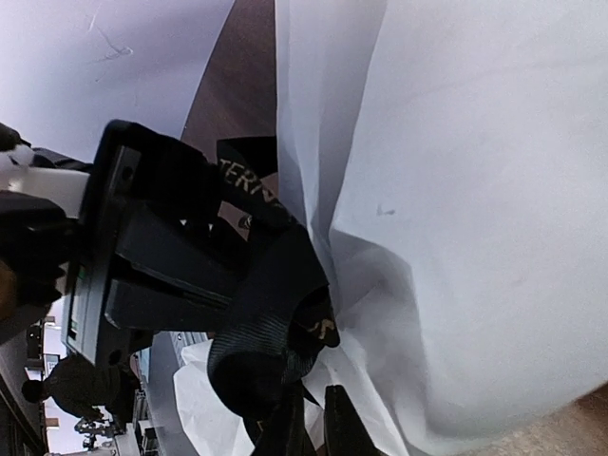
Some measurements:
The point at [229, 149] — depth? Answer in m. A rough figure will do. Tell me briefly. Answer: The point at [229, 149] appears at a camera distance of 0.15 metres.
The point at [515, 131] — depth? Answer in m. A rough figure will do. Tell me briefly. Answer: The point at [515, 131] appears at a camera distance of 0.11 metres.
The point at [144, 241] — depth? Answer in m. A rough figure will do. Tell me briefly. Answer: The point at [144, 241] appears at a camera distance of 0.10 metres.
The point at [148, 97] — depth? Answer in m. A rough figure will do. Tell me briefly. Answer: The point at [148, 97] appears at a camera distance of 0.49 metres.
The point at [518, 44] — depth? Answer in m. A rough figure will do. Tell me briefly. Answer: The point at [518, 44] appears at a camera distance of 0.11 metres.
The point at [278, 215] — depth? Answer in m. A rough figure will do. Tell me briefly. Answer: The point at [278, 215] appears at a camera distance of 0.13 metres.
How far back from the lens is the point at [270, 396]? Answer in m. A rough figure will do. Tell me briefly. Answer: In this image, the depth of the point at [270, 396] is roughly 0.09 metres.
